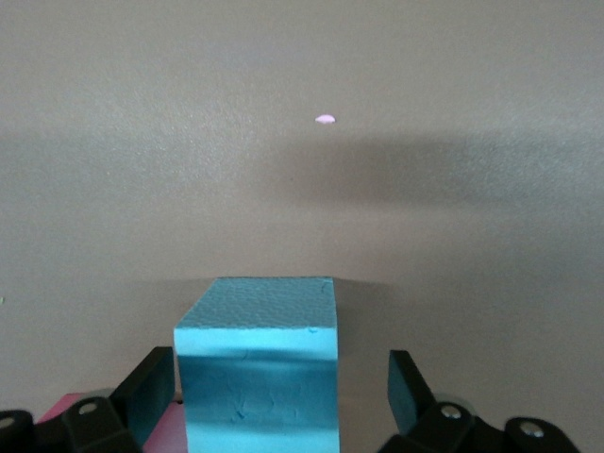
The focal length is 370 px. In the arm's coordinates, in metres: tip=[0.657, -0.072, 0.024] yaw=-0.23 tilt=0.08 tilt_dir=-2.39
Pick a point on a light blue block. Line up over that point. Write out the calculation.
Light blue block: pixel (257, 369)
Spot straight below the gripper: (282, 368)
Gap right in the picture ≈ -0.005 m
Gap up in the picture ≈ 0.017 m
Picture right, in the arm's axes = (cos(yaw), sin(yaw)) = (cos(-0.23), sin(-0.23)) = (0.974, -0.228)
Picture up, in the arm's axes = (-sin(yaw), cos(yaw)) = (0.228, 0.974)
Move = gap right × picture right + gap up × picture up = -0.005 × (0.974, -0.228) + 0.017 × (0.228, 0.974) = (-0.001, 0.018) m
New position = tip + move = (0.657, -0.072) + (-0.001, 0.018) = (0.656, -0.054) m
Length of the move = √((-0.001)² + 0.018²) = 0.018 m
Already lined up (within 0.02 m)? 0.018 < 0.02, so yes
